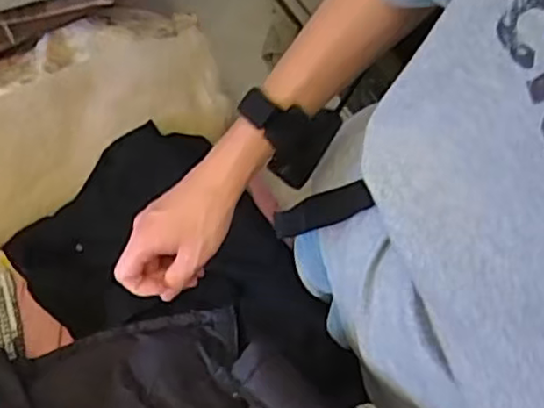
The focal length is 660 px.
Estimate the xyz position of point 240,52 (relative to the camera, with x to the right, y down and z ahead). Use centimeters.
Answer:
(-8.3, -37.2, 166.0)

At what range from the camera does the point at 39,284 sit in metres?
0.986

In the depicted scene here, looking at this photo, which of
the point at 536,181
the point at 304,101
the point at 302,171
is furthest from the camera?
the point at 302,171

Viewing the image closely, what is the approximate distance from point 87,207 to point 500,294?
0.710m

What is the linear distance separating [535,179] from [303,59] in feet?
0.697

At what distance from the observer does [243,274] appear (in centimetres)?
93.5

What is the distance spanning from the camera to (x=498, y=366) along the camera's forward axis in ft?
1.286

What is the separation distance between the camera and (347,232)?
58.2cm

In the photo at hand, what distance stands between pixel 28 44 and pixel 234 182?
0.736 metres

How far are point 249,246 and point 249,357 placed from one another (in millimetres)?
359

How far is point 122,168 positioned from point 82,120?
10.4 cm

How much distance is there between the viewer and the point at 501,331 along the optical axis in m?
0.385

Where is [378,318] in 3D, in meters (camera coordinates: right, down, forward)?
(0.085, 0.095, 0.553)

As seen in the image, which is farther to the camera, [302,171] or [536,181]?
[302,171]

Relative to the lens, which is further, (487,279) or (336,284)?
(336,284)

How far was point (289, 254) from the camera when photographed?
94.3cm

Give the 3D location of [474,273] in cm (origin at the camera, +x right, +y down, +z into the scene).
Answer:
(11.5, 4.1, 39.9)

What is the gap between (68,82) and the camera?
3.325 ft

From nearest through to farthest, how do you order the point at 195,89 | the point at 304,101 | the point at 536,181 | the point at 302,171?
1. the point at 536,181
2. the point at 304,101
3. the point at 302,171
4. the point at 195,89

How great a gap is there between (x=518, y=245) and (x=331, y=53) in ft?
0.665

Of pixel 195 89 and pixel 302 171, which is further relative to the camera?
pixel 195 89

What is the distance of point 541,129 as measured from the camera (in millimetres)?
348

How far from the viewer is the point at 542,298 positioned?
37.2cm
